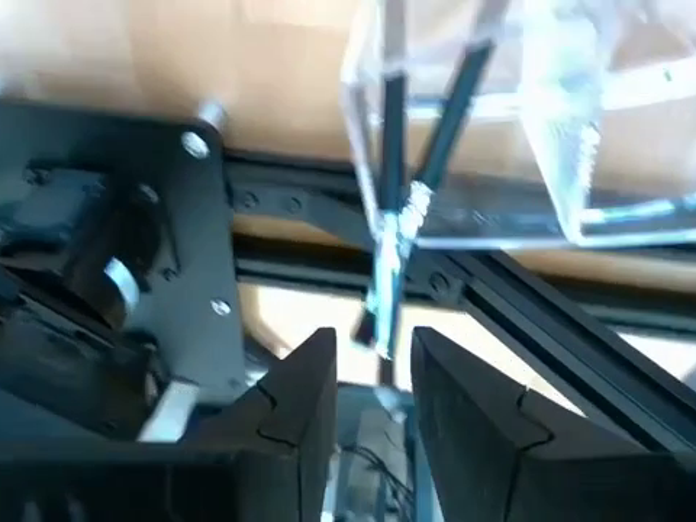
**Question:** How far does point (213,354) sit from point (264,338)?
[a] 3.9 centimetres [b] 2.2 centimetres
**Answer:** [a] 3.9 centimetres

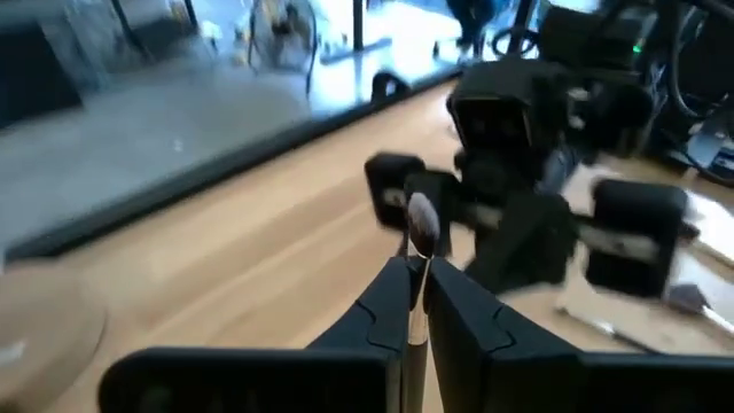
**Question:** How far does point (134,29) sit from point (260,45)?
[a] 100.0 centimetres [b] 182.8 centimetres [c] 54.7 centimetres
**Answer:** [a] 100.0 centimetres

